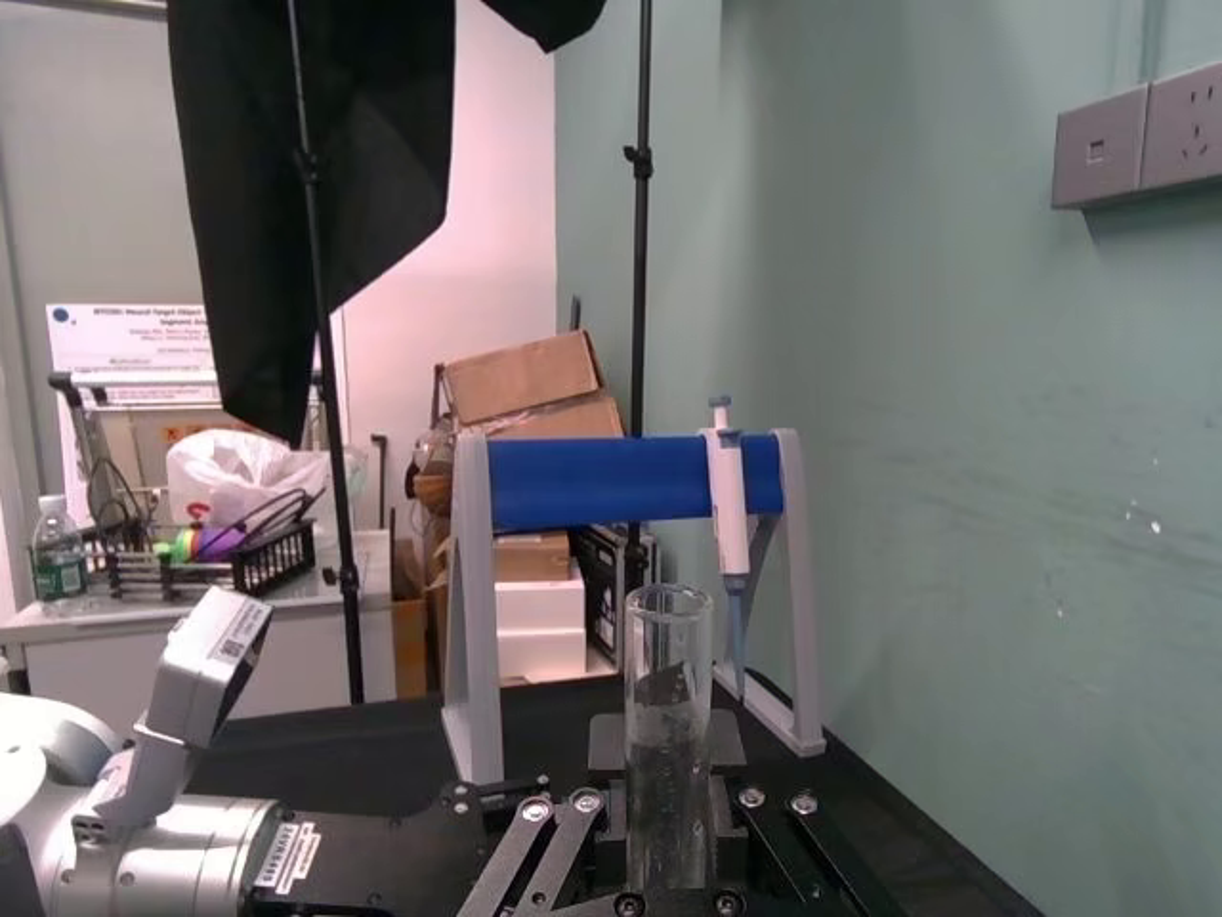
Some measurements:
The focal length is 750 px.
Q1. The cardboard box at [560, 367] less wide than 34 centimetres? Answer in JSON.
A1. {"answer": true}

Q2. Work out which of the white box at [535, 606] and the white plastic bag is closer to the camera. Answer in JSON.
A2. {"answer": "white plastic bag"}

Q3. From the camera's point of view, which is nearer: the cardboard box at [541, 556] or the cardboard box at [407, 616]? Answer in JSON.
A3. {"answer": "cardboard box at [541, 556]"}

